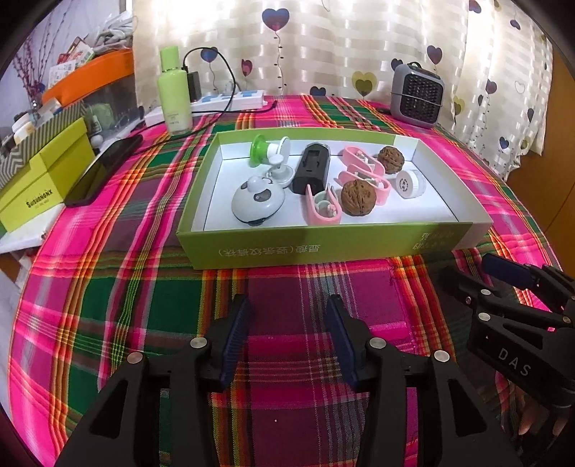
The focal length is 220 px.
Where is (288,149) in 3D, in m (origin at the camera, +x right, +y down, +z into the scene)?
(0.001, -0.094, 0.204)

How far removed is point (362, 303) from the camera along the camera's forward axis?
0.414 feet

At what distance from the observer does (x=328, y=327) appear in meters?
0.117

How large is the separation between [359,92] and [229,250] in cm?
59.0

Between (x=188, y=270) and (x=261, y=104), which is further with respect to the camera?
(x=261, y=104)

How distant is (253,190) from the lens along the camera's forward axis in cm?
15.4

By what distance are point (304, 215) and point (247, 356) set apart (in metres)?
0.109

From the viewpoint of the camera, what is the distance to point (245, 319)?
10.6 cm

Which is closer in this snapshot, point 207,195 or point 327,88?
point 207,195

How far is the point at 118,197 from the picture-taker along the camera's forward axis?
0.195 meters

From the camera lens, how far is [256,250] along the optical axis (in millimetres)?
123

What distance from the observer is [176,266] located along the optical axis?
0.459 feet

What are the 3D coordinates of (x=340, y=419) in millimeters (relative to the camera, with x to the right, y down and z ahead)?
(27, 88, 83)

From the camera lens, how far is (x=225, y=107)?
34.5 cm

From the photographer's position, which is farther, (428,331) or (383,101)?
(383,101)

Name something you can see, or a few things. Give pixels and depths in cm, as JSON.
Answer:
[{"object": "green-and-white spool", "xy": [260, 151], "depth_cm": 19.7}, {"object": "white cap", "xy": [408, 184], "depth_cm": 17.7}, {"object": "green bottle", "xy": [174, 97], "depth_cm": 24.5}, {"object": "white round gadget", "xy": [256, 201], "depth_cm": 15.2}, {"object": "grey heater", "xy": [416, 95], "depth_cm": 30.7}, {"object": "shallow green-and-white box", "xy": [323, 247], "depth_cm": 12.6}]

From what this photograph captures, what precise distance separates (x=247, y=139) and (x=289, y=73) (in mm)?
374

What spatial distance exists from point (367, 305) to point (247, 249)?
7.9cm
